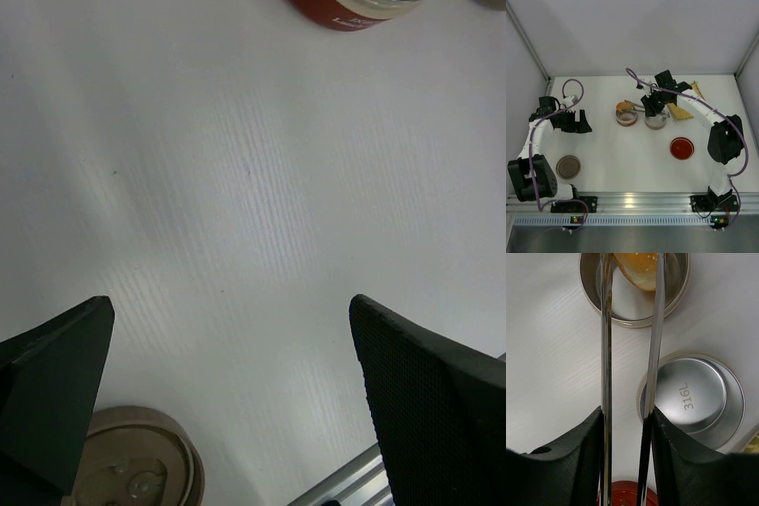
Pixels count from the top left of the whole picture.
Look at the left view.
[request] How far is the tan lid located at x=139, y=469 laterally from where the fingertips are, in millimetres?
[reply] Left by 58 mm.
